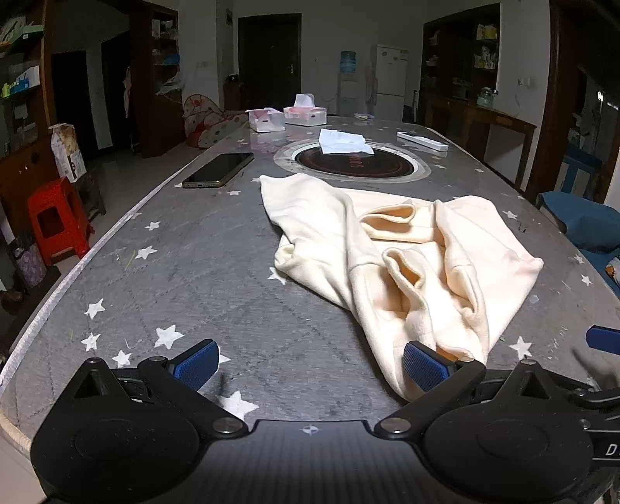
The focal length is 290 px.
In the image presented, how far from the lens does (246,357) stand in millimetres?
186

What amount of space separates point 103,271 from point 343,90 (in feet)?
16.173

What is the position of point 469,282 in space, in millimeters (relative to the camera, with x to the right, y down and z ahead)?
(114, 7, 186)

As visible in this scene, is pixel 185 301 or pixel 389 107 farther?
pixel 389 107

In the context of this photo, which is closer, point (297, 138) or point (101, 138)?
point (297, 138)

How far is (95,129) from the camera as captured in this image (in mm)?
3320

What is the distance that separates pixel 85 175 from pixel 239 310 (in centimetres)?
227.3

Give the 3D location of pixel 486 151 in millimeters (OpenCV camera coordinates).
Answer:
(1932, -1347, 2558)

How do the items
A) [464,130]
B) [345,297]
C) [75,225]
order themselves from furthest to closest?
[464,130], [75,225], [345,297]

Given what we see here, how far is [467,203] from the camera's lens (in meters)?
0.346

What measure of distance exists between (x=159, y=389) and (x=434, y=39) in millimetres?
5262

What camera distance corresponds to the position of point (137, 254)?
280mm

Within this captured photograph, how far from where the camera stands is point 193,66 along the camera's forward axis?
3.116 meters

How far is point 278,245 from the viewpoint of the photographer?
0.292 m

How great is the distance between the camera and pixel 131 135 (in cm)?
315.6

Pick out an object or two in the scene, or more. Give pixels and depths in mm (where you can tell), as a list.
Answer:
- grey star-patterned table (186, 271): 257 mm
- black phone (219, 169): 467 mm
- cream sweatshirt (391, 256): 190 mm
- white tissue (343, 142): 641 mm
- red stool (58, 221)
- white remote (422, 141): 687 mm

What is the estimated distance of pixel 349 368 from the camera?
0.180 meters

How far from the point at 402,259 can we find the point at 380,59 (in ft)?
15.507
